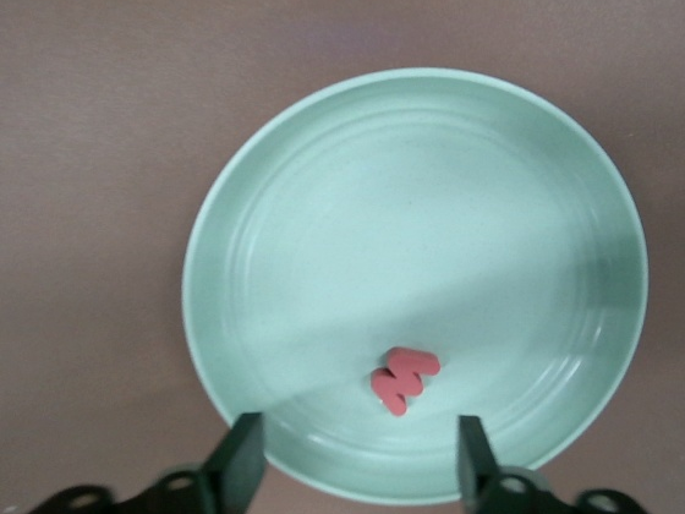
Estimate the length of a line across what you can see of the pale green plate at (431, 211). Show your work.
Actual size ≈ 19.5 cm
Edge pixels: (196, 369), (630, 199)
Size in pixels = √((630 − 196)² + (369 − 199)²) = 466 px
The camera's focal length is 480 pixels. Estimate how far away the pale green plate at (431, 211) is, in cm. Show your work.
Distance from the camera = focal length × actual size ÷ size in pixels = 480 × 19.5 ÷ 466 = 20.1 cm
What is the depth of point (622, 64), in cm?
20.2
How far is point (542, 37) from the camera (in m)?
0.198
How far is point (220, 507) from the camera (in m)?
0.117
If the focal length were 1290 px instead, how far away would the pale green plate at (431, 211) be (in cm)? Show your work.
Distance from the camera = focal length × actual size ÷ size in pixels = 1290 × 19.5 ÷ 466 = 54.0 cm
